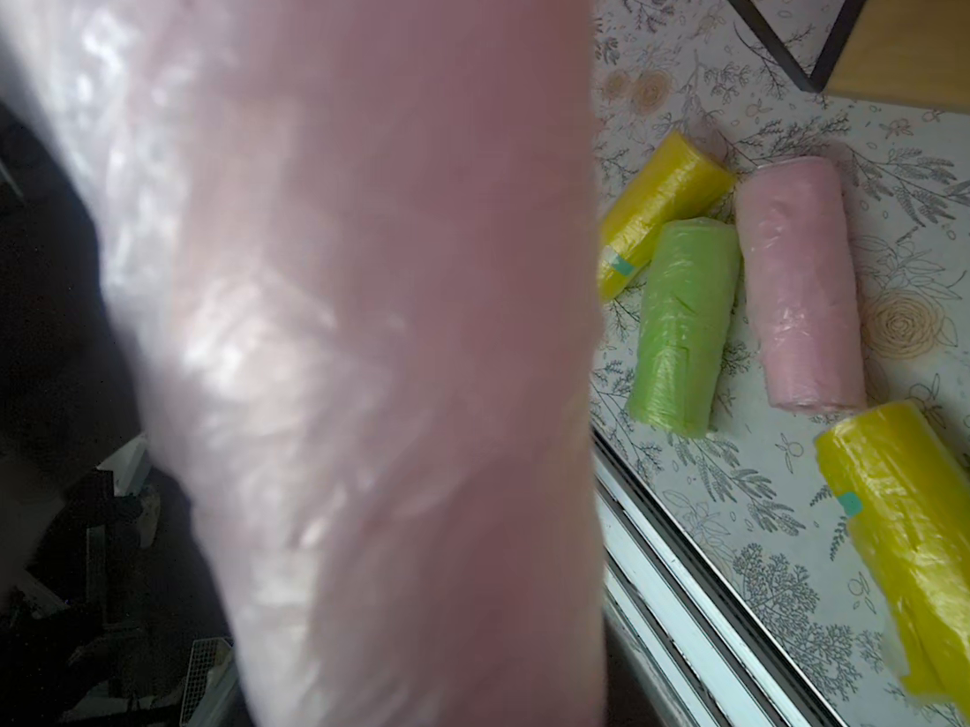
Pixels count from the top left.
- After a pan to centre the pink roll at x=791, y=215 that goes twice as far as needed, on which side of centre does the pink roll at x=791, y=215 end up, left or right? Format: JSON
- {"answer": "left"}
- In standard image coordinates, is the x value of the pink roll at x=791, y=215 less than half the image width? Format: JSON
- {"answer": "no"}
